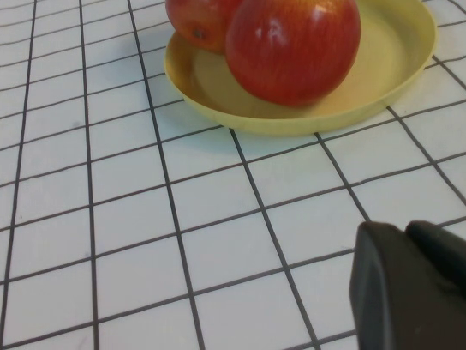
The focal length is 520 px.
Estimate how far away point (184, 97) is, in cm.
33.9
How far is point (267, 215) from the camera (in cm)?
28.0
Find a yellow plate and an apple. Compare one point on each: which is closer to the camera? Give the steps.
Yellow plate: at (399, 27), depth ≈ 36.7 cm
Apple: at (292, 41), depth ≈ 28.8 cm
Compare the depths: 28.8 < 36.7
Closer: apple
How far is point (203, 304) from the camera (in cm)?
25.0
